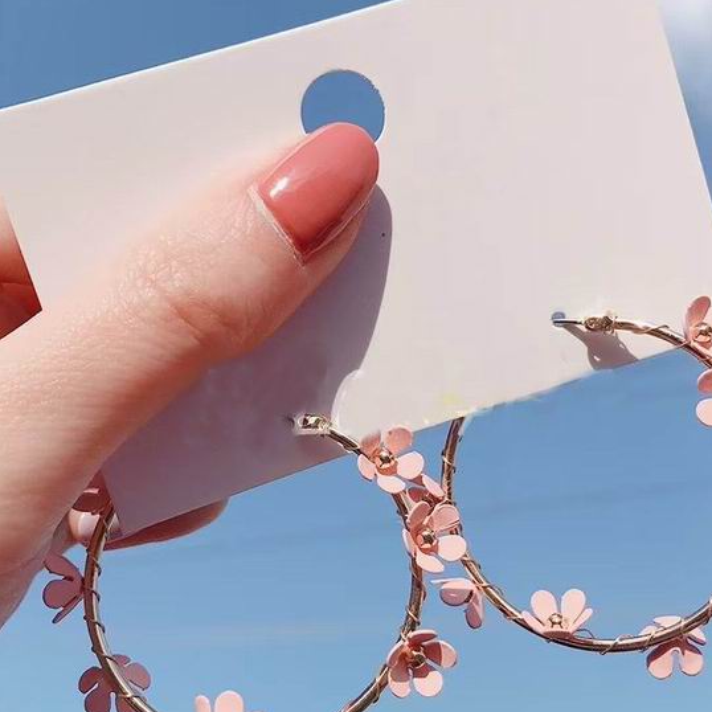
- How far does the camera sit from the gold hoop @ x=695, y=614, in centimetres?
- Maybe 21.9 centimetres.
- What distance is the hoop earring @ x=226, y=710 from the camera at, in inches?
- 8.4 inches from the camera.
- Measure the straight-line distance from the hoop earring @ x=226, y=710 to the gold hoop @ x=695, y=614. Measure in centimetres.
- roughly 6.2 centimetres
